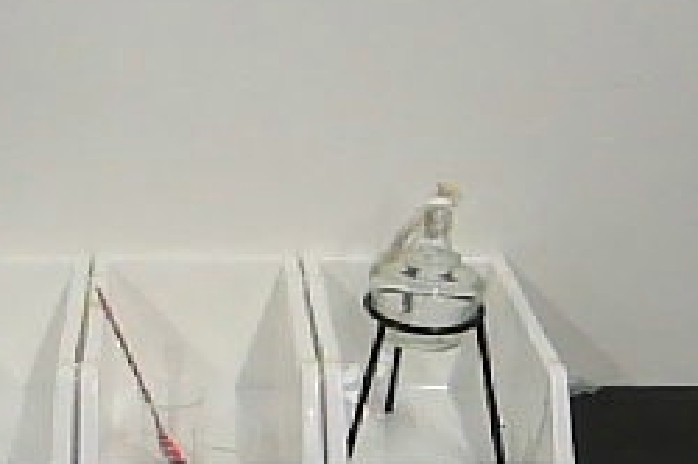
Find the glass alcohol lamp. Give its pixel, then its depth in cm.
(422, 286), 93.9 cm
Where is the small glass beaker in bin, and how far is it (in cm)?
(180, 429), 98.9 cm
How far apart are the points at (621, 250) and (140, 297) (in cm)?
36.7
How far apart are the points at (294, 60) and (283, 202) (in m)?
0.108
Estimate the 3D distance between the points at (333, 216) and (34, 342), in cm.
24.7
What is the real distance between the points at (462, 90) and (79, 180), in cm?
28.6
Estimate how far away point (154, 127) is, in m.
1.005
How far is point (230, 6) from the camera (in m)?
0.964
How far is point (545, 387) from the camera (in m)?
0.885
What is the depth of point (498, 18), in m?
0.969
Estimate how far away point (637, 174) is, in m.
1.019
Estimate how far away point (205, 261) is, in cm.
104.1
